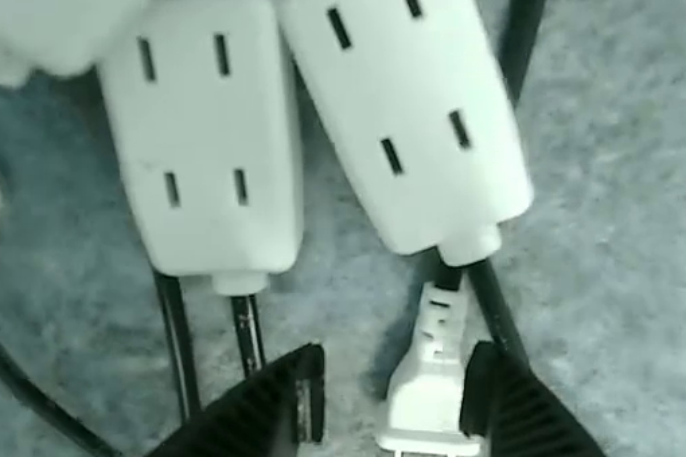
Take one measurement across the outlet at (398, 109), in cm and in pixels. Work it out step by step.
Actual span ~ 3.0 cm
Edge pixels: (328, 135), (502, 72)
Apparent span = sqrt((502 - 328)**2 + (135 - 72)**2) = 185 px
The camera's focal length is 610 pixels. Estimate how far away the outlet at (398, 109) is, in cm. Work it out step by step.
Distance = focal length * actual span / apparent span = 610 * 3.0 / 185 = 9.9 cm
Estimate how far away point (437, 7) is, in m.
0.091
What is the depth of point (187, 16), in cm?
9.3
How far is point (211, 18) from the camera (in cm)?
9.3
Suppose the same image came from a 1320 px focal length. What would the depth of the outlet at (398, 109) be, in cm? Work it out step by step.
Distance = focal length * actual span / apparent span = 1320 * 3.0 / 185 = 21.4 cm
